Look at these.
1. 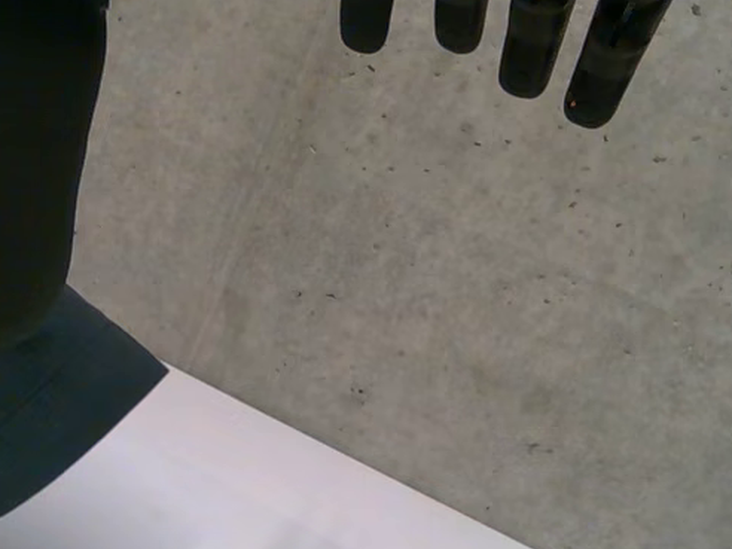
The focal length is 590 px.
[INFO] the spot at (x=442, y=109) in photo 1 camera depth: 64.7 cm
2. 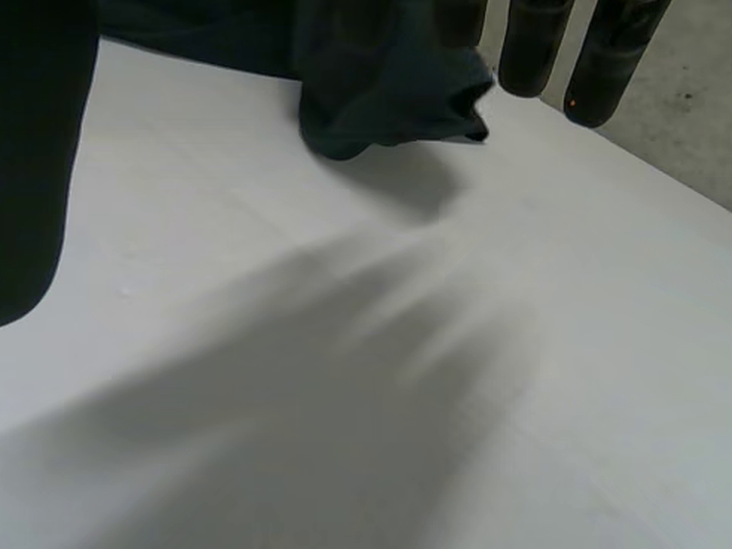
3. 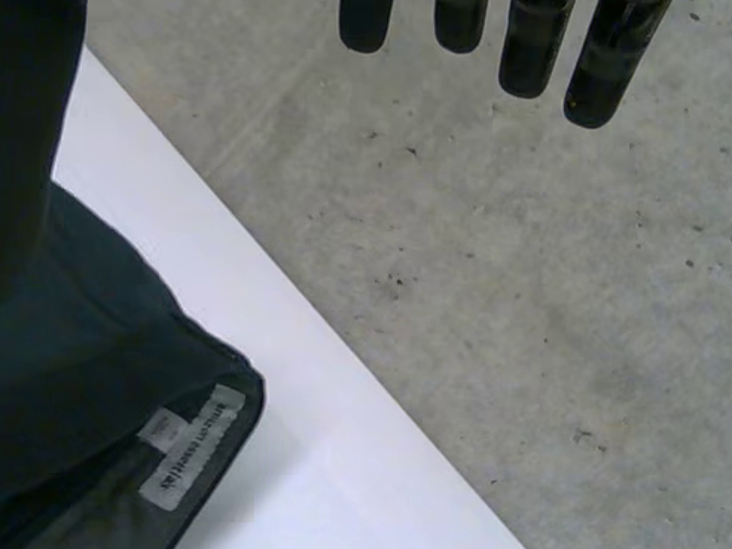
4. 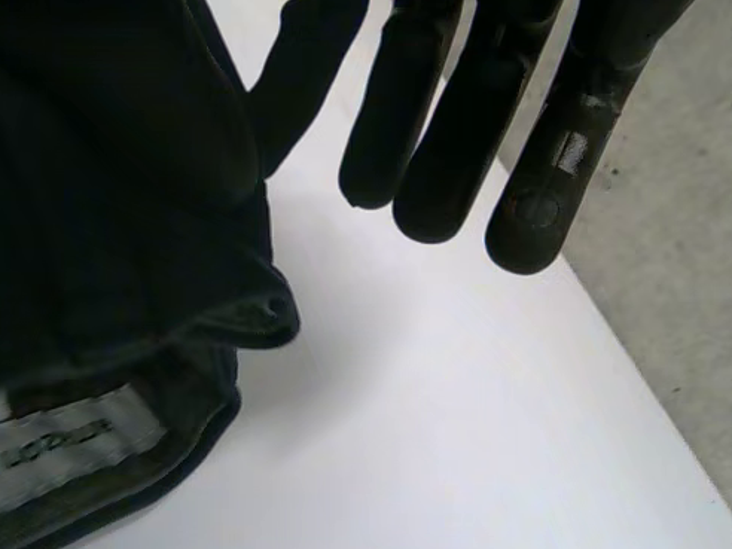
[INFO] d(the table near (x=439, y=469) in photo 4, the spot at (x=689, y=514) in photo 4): 30.3 cm
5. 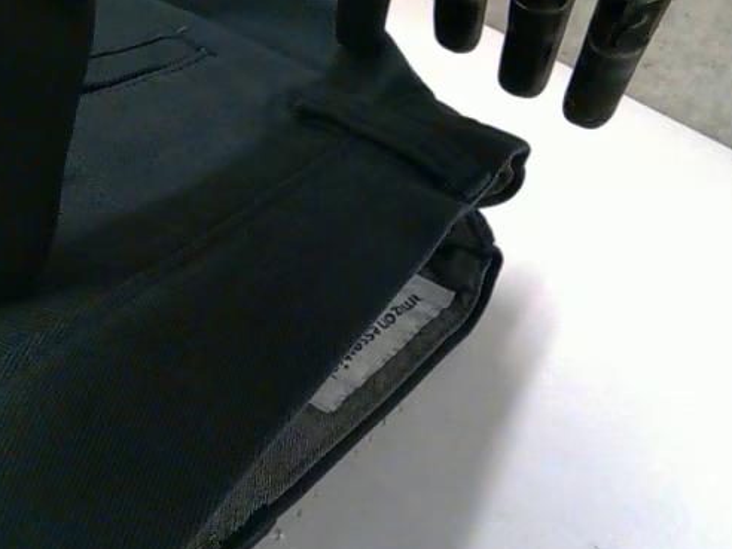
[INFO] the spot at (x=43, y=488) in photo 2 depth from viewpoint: 13.2 cm
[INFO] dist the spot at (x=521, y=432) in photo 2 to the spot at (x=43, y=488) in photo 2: 14.4 cm
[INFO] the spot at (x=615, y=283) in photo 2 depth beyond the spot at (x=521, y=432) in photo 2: 11.4 cm
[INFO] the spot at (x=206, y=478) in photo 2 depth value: 14.8 cm
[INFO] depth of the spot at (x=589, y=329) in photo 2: 26.4 cm
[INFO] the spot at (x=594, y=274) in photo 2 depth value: 31.3 cm
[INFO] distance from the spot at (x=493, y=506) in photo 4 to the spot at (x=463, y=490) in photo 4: 1.9 cm
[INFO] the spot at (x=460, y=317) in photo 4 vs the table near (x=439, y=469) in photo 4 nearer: the table near (x=439, y=469) in photo 4
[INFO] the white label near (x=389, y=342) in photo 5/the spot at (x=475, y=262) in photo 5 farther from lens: the spot at (x=475, y=262) in photo 5
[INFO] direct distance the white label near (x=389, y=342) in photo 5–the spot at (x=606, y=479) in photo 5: 7.1 cm
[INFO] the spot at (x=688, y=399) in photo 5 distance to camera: 20.5 cm
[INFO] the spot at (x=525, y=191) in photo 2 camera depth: 38.9 cm
